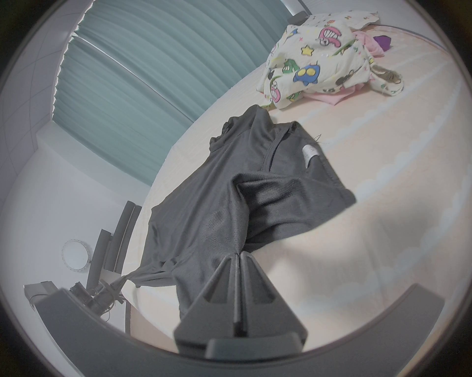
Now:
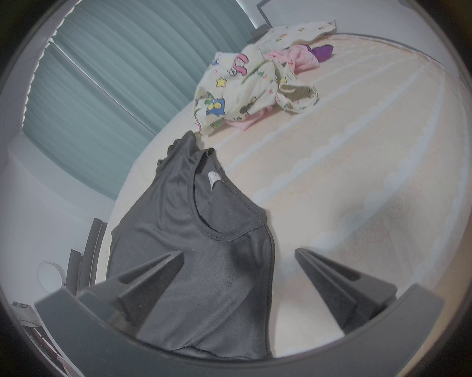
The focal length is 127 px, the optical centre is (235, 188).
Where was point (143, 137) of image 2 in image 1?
[180, 124]
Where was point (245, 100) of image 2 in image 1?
[345, 70]
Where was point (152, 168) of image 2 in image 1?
[200, 149]
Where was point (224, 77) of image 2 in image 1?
[312, 46]
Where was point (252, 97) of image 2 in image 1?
[350, 70]
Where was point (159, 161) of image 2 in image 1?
[213, 139]
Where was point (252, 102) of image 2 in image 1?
[349, 75]
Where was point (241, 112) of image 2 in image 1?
[337, 83]
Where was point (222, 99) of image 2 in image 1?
[316, 66]
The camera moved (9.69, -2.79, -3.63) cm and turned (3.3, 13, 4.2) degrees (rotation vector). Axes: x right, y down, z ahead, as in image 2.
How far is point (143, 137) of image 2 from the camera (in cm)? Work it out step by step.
In image 1: (180, 124)
Lens distortion: too large to triangulate
Depth by eye ≈ 134.7 cm
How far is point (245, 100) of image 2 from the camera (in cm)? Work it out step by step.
In image 1: (345, 70)
Lens distortion: too large to triangulate
Depth by eye ≈ 17.6 cm
